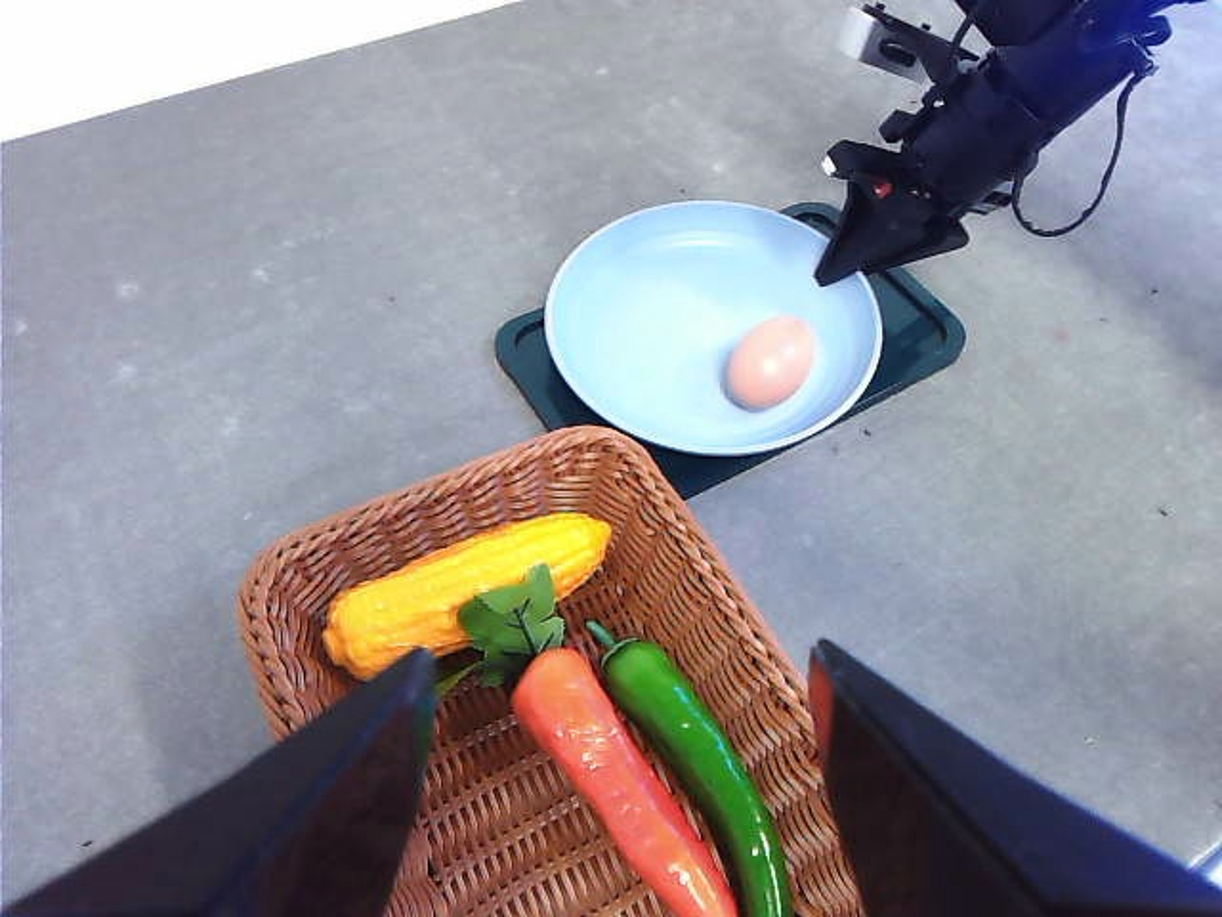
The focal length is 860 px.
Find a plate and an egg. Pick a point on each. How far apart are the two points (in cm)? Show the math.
Plate: at (655, 297), depth ≈ 58.2 cm
Egg: at (770, 363), depth ≈ 52.0 cm
Difference across the image ≈ 8.5 cm
Depth difference = 58.2 − 52.0 = 6.2 cm
Straight-line distance = √(difference across the image² + depth difference²) = √(8.5² + 6.2²) = 10.5 cm
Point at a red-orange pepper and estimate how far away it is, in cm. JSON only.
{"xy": [562, 705], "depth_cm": 36.9}
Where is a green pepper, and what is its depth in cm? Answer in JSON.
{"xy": [646, 686], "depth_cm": 38.3}
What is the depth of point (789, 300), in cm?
58.4
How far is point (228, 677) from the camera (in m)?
0.421
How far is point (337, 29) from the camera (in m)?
0.730
